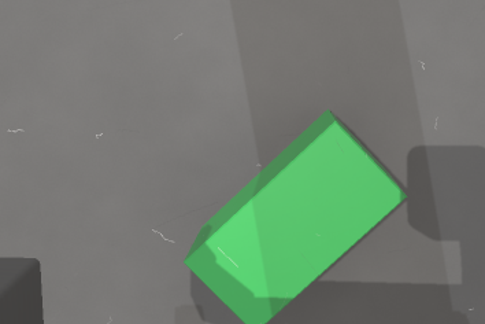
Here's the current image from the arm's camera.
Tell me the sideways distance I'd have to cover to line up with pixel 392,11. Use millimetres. It's 48 mm right.
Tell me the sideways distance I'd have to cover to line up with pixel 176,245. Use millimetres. It's 50 mm left.
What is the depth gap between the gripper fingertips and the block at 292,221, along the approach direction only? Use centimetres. Roughly 7 cm ahead of the tips.
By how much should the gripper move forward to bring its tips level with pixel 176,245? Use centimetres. Around 11 cm forward.
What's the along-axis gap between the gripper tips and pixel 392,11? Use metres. Pixel 392,11 is 0.11 m ahead.
